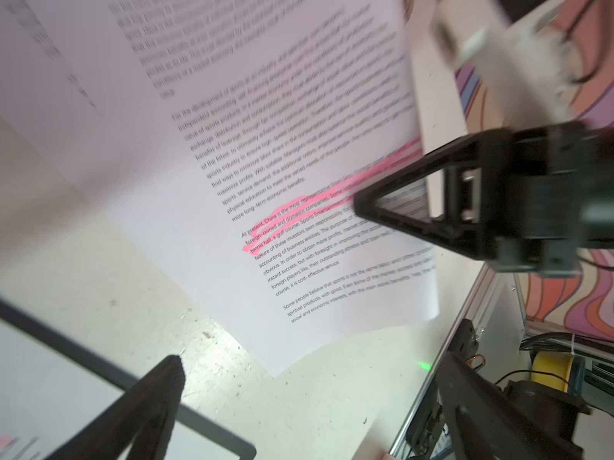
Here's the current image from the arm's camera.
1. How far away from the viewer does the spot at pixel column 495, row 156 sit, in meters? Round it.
approx. 0.13 m
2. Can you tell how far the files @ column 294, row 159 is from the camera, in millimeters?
approx. 180 mm
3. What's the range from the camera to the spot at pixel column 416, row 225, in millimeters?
approx. 159 mm
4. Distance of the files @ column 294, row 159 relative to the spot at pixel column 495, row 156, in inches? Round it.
approx. 5 in
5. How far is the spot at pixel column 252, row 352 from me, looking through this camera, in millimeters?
approx. 208 mm
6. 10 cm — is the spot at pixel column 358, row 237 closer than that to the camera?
no
